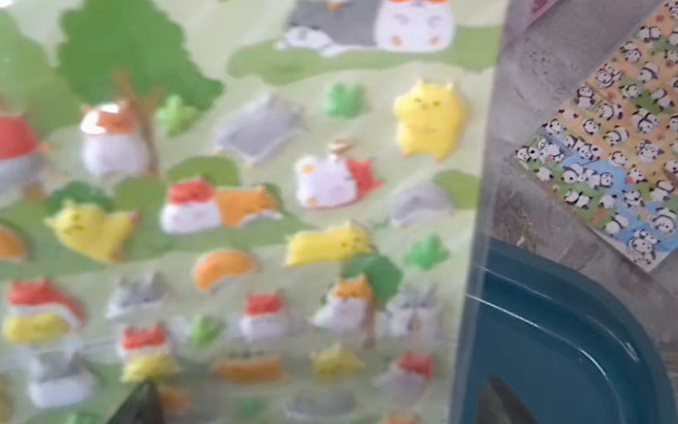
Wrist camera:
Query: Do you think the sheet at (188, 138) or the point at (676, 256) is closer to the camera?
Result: the sheet at (188, 138)
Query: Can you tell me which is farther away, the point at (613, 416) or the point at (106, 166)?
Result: the point at (613, 416)
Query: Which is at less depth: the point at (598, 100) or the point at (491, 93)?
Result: the point at (491, 93)
